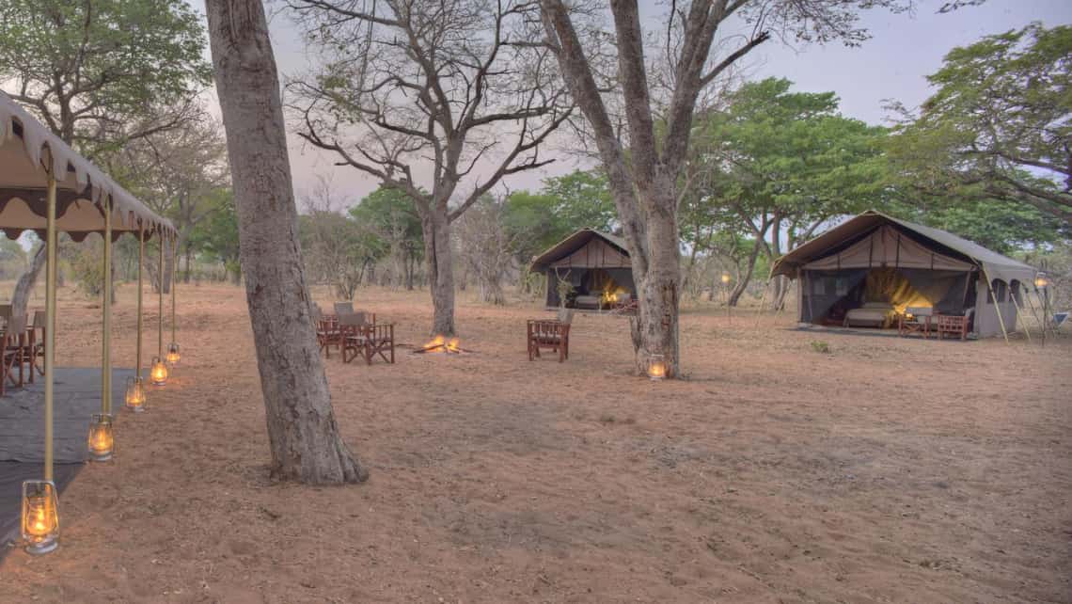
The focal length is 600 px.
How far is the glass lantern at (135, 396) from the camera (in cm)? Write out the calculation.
Endpoints: (135, 375), (137, 411)
Physical size ≈ 37.0 cm
Size in pixels = √((137 - 135)² + (411 - 375)²) = 36 px
Depth = focal length · physical size / size in pixels = 600 · 37.0 / 36 = 616.7 cm
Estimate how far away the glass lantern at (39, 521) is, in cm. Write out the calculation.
Endpoints: (39, 479), (39, 554)
Physical size ≈ 36.9 cm
Size in pixels = 554 - 479 = 75 px
Depth = focal length · physical size / size in pixels = 600 · 36.9 / 75 = 295.2 cm
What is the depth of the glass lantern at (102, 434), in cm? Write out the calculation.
Endpoints: (101, 413), (101, 460)
Physical size ≈ 34.4 cm
Size in pixels = 460 - 413 = 47 px
Depth = focal length · physical size / size in pixels = 600 · 34.4 / 47 = 439.1 cm
